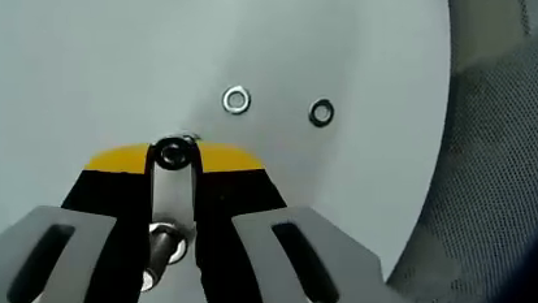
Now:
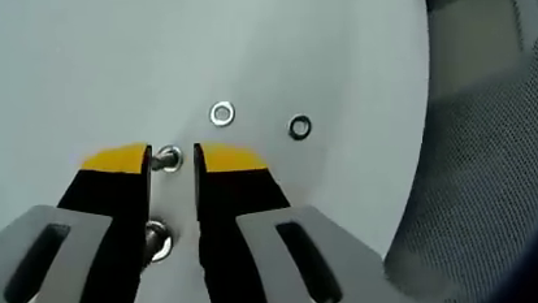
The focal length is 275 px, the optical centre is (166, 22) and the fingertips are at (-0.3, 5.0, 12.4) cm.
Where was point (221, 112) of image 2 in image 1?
[235, 98]
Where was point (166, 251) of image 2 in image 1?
[181, 253]
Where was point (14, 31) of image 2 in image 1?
[7, 20]
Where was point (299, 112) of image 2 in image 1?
[321, 96]
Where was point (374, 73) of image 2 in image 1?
[394, 51]
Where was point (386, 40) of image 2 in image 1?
[404, 16]
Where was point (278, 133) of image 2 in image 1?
[298, 119]
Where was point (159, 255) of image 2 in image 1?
[174, 257]
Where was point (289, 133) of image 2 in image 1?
[310, 119]
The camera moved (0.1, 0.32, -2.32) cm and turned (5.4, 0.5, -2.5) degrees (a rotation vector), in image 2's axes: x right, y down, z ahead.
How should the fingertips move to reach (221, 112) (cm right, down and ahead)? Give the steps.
Same point in image 1: (235, 98)
Lens distortion: too large to triangulate
Depth by eye ≈ 20.0 cm
Right of the camera ≈ 4.2 cm
Down from the camera ≈ 6.9 cm
From the fingertips = (right, down, depth) - fingertips = (4.2, 6.9, 20.0) - (-0.3, 5.0, 12.4) = (4.5, 1.9, 7.6) cm
Would the fingertips close on that exact spot? no
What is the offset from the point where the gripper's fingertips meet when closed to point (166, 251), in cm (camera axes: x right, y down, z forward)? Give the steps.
Same point in image 1: (181, 253)
Lens distortion: large, but it mostly cancels out here
Without the rotation = (181, 253) rotated by (-5.4, -0.5, 2.5) degrees = (168, 302)
Disparity in y = 302 - 251 = 51 px
Pixels from centre = 302 - 22 = 280 px
Depth = (focal length × move down - pixels from centre × move ahead) / disparity = (275 × 0.32 - 280 × (-2.32)) / 51 = (88 - (-649.6)) / 51 = 737.6 / 51 = 14.5 cm
Right of the camera ≈ 0.0 cm
Down from the camera ≈ 16.3 cm
From the fingertips = (right, down, depth) - fingertips = (0.0, 16.3, 14.5) - (-0.3, 5.0, 12.4) = (0.3, 11.3, 2.1) cm
Would the fingertips close on that exact spot? no
